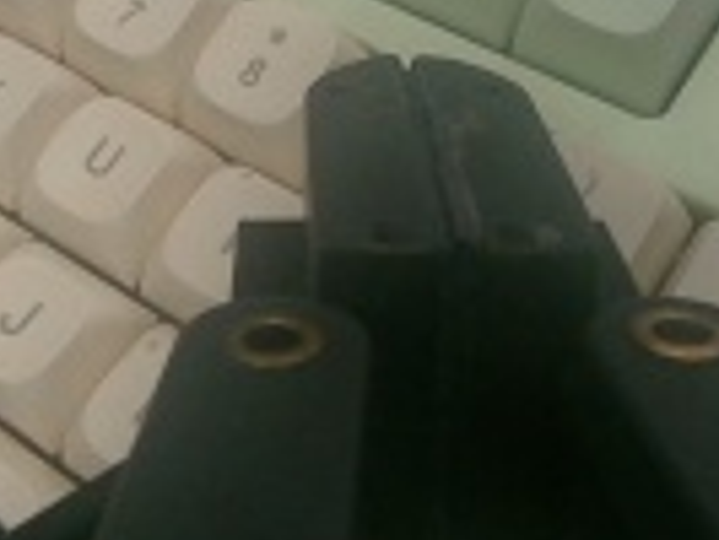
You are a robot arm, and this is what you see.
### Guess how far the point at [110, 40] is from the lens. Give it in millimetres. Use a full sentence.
The distance between the lens and the point at [110, 40] is 133 mm.

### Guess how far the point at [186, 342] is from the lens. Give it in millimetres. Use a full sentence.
The distance between the lens and the point at [186, 342] is 73 mm.

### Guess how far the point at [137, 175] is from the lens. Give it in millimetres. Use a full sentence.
The distance between the lens and the point at [137, 175] is 126 mm.

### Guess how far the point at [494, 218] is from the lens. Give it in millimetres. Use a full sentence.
The distance between the lens and the point at [494, 218] is 81 mm.

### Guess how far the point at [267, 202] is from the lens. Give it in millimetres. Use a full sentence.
The distance between the lens and the point at [267, 202] is 122 mm.

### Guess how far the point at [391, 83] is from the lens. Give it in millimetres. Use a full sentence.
The distance between the lens and the point at [391, 83] is 101 mm.

